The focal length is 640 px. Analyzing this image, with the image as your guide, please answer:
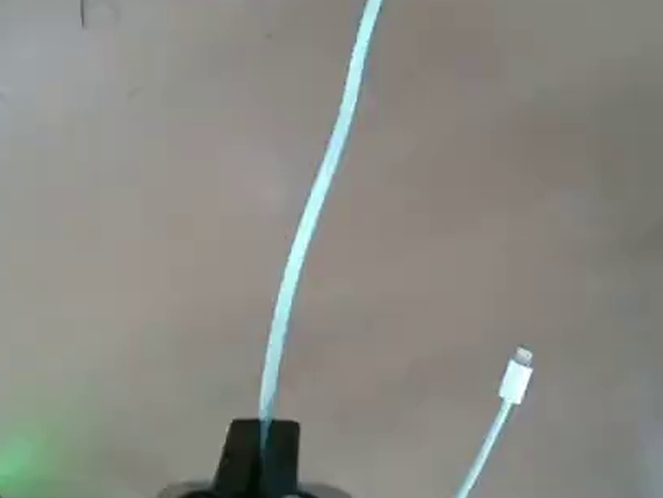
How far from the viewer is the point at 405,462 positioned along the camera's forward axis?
473 millimetres

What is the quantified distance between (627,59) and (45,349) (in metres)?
0.447

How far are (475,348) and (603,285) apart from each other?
0.090 metres

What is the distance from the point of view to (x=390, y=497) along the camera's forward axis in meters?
0.484

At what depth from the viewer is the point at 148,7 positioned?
39.0 cm

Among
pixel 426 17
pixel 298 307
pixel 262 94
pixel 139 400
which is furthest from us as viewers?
pixel 139 400

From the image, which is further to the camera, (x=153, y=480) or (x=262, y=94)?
(x=153, y=480)

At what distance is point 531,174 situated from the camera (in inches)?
15.54

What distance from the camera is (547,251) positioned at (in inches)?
16.10

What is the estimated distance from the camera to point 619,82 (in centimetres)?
37.2

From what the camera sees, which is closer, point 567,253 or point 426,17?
point 426,17

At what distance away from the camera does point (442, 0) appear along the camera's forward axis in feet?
1.212

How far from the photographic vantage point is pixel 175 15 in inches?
15.33

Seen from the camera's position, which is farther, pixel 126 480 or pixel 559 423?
pixel 126 480

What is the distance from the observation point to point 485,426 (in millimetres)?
455

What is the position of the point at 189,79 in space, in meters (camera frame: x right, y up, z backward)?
(-0.091, 0.108, -0.401)

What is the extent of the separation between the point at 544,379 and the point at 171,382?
26.9 cm

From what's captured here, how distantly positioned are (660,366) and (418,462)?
17.8cm

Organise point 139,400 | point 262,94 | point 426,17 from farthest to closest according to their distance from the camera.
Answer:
point 139,400, point 262,94, point 426,17

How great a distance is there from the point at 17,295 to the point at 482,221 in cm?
34.3

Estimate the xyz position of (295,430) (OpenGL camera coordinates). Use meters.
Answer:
(-0.008, -0.041, -0.143)

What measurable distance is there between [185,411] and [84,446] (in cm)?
9.9

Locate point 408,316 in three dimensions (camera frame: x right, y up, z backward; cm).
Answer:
(5.2, -4.6, -43.5)
